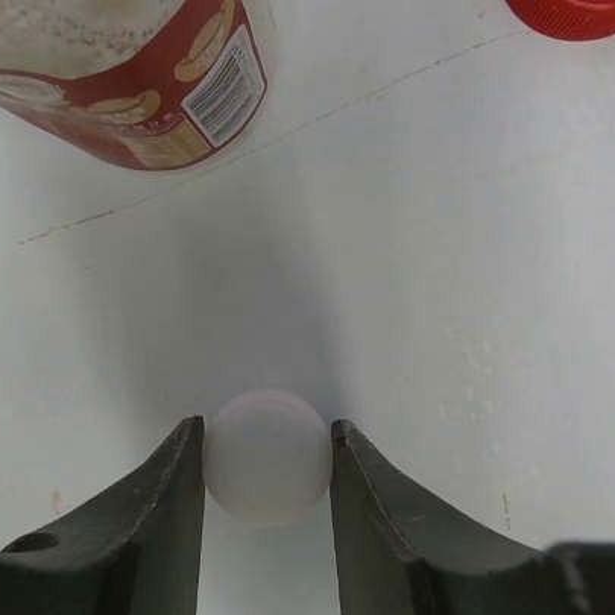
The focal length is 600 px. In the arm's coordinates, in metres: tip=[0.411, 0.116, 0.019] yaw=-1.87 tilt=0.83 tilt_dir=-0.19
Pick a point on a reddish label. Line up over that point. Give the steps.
Reddish label: pixel (157, 113)
Spot straight below the gripper: (269, 435)
Offset right in the picture: about -0.014 m
Offset up in the picture: about 0.065 m
Picture right, in the arm's axes = (cos(yaw), sin(yaw)) = (cos(-1.87), sin(-1.87)) = (-0.295, -0.956)
Picture up, in the arm's axes = (-sin(yaw), cos(yaw)) = (0.956, -0.295)
Move = offset right * picture right + offset up * picture up = -0.014 * (-0.295, -0.956) + 0.065 * (0.956, -0.295) = (0.066, -0.006) m
Goal = tip + move = (0.411, 0.116) + (0.066, -0.006) = (0.477, 0.110) m
Length of the move = sqrt(0.066^2 + (-0.006)^2) = 0.066 m
Lined up before moving (within 0.02 m)? 0.066 >= 0.02, so no
